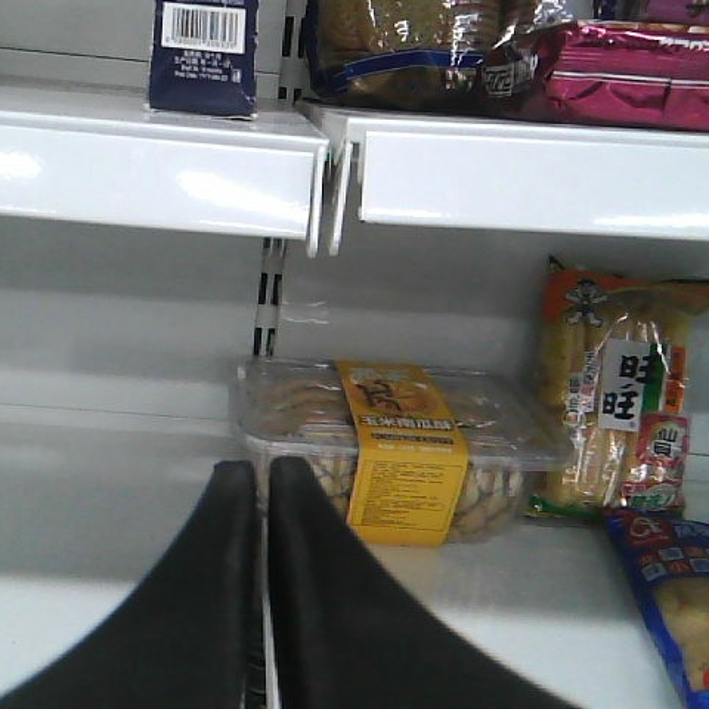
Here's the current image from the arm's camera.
Query: Before I do anything, I need to know how wide the yellow label near x=414, y=451 is.
Result: 7.4 cm
